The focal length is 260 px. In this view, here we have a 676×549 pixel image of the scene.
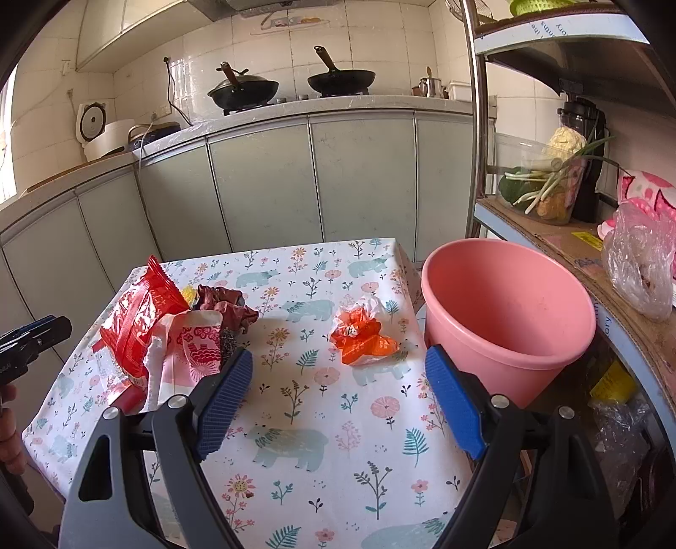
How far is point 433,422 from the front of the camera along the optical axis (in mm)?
163

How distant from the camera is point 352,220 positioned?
1029mm

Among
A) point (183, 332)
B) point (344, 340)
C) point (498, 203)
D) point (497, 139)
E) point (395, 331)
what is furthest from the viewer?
point (498, 203)

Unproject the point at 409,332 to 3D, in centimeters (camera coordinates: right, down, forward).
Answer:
(7.0, 5.3, 24.7)

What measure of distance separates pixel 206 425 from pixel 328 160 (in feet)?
3.137

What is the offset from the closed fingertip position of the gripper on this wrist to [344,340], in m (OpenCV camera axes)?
(0.004, 0.019, 0.098)

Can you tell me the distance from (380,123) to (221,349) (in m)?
0.924

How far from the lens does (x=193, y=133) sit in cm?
75.9

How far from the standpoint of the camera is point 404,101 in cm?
77.0

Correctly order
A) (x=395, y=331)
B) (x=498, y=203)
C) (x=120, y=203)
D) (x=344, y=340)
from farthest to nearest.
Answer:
(x=120, y=203) → (x=498, y=203) → (x=395, y=331) → (x=344, y=340)

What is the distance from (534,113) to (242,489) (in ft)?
3.749

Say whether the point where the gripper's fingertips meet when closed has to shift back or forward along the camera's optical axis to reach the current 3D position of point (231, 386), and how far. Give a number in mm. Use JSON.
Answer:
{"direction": "back", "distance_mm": 39}

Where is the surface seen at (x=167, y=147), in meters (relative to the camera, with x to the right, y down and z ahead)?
(-0.678, -0.519, 0.765)

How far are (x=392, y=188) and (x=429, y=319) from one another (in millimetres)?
822

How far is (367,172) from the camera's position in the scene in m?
0.926

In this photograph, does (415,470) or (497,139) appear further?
(497,139)

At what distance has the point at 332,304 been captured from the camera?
0.311m

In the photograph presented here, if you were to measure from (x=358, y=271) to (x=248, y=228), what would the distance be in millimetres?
783

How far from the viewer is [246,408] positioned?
19.7 cm

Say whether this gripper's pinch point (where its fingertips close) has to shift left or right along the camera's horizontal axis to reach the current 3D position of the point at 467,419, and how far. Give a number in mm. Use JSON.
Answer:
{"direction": "right", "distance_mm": 42}

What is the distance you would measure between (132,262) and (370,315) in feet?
3.429

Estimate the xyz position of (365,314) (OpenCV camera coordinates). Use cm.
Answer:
(2.4, 3.2, 23.4)

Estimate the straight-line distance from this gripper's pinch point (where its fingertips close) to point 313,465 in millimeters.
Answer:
103

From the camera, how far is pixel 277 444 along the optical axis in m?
0.168

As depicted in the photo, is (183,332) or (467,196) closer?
(183,332)

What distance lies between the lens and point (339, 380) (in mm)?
220

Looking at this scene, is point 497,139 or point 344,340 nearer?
point 344,340
